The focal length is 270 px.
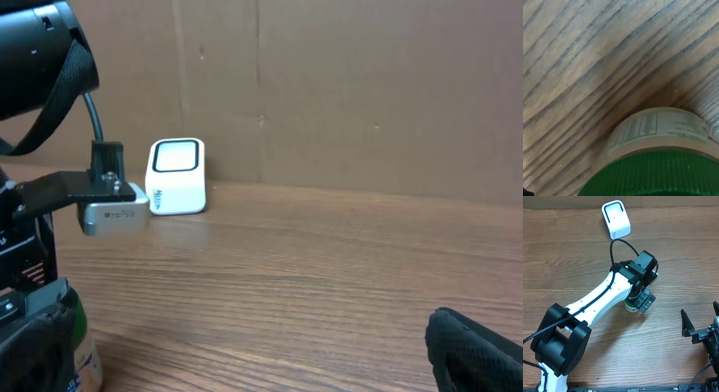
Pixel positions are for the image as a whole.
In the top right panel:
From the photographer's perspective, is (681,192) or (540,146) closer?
(681,192)

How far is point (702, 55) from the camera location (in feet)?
0.445

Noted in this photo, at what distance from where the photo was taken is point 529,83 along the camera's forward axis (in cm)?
15.2

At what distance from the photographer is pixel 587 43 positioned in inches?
5.63

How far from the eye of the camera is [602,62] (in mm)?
144

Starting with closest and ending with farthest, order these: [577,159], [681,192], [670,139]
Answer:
[681,192], [670,139], [577,159]

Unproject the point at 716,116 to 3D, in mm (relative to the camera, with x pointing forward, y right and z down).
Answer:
(141, 51, 10)

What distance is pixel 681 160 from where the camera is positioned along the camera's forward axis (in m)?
0.079

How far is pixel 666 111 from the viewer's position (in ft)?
0.434

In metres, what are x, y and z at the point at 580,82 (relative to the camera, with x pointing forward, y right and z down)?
(0.148, -0.021, -0.008)

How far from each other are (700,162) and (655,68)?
0.070 meters

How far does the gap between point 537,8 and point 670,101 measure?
81 mm

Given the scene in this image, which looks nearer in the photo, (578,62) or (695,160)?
(695,160)

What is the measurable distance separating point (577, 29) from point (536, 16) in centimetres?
2.1

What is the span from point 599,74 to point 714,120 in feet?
0.216

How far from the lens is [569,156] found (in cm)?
15.7

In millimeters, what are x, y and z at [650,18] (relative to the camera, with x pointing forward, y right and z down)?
(136, 15, -40)

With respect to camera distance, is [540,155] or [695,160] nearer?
[695,160]

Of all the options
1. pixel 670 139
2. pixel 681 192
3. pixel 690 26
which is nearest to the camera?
pixel 681 192

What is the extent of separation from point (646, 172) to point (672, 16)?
8.7 cm

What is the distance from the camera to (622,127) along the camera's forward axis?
130 millimetres

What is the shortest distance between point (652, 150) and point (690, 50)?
69 millimetres

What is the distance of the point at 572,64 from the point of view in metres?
0.146
